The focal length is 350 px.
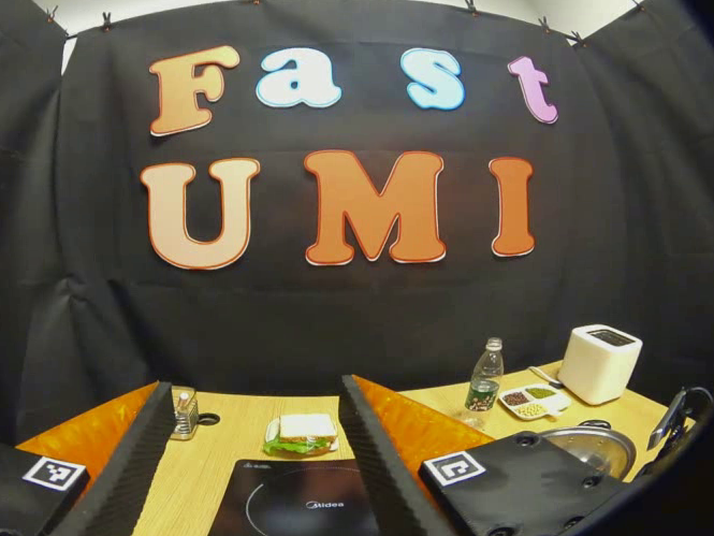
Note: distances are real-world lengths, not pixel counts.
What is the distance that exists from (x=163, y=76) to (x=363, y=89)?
647 millimetres

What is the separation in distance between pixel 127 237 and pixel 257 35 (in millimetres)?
863

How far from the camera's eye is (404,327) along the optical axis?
0.916 m

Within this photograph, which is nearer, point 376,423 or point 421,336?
point 376,423

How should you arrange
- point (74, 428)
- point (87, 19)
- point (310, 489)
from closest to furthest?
1. point (74, 428)
2. point (310, 489)
3. point (87, 19)

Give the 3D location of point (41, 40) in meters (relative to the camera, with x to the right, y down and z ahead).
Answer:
(-0.952, -0.852, 0.503)

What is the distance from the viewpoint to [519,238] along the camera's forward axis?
971mm

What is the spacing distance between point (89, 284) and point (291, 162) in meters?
0.710

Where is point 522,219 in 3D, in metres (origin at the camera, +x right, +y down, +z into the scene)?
(0.524, -0.145, 0.972)

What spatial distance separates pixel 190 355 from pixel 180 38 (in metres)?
1.188

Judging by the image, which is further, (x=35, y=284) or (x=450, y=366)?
(x=450, y=366)

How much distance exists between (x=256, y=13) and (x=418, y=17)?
60.1 cm

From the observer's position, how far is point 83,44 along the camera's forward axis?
700 millimetres

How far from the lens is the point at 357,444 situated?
0.122 m

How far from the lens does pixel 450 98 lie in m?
0.938

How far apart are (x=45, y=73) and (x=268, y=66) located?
76.7cm

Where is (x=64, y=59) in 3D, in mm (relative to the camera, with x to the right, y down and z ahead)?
(-992, -868, 675)

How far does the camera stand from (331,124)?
0.881 m

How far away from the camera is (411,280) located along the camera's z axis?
2.998ft

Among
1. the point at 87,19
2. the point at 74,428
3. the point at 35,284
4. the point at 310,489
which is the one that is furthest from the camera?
the point at 87,19

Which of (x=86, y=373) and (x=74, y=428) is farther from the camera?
(x=86, y=373)

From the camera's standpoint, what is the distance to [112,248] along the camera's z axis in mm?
797

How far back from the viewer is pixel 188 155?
2.707ft
